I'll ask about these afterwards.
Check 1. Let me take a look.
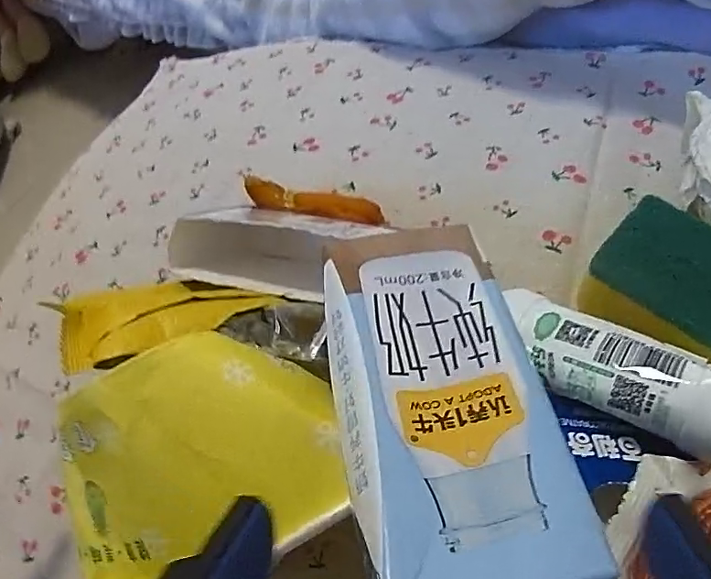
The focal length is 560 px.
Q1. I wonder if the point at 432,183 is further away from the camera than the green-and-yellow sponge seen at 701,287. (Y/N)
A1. Y

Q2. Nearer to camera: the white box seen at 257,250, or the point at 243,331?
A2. point at 243,331

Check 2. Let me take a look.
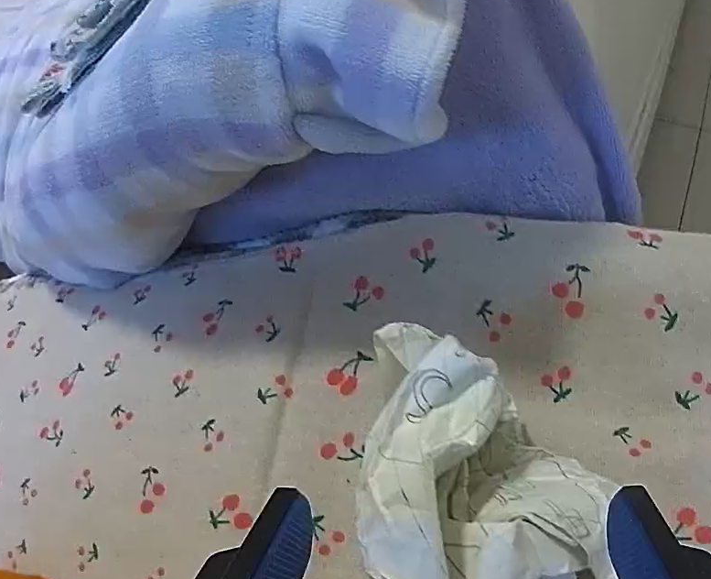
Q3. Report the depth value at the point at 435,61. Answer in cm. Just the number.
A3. 13.9

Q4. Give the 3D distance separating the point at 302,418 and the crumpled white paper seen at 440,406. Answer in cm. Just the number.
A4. 7.9

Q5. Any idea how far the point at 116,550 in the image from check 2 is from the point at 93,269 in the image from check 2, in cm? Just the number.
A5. 14.2

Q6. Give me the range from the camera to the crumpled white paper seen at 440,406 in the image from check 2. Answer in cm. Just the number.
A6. 13.4

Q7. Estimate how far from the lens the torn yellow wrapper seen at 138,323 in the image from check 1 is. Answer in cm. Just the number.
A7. 17.8

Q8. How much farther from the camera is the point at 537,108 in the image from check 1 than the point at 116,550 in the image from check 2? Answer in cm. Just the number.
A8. 11.8

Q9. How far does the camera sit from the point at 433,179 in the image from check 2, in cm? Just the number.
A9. 20.5

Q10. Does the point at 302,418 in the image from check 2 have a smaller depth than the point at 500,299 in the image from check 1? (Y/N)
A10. N

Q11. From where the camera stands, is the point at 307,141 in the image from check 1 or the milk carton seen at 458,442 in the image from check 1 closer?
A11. milk carton seen at 458,442 in the image from check 1

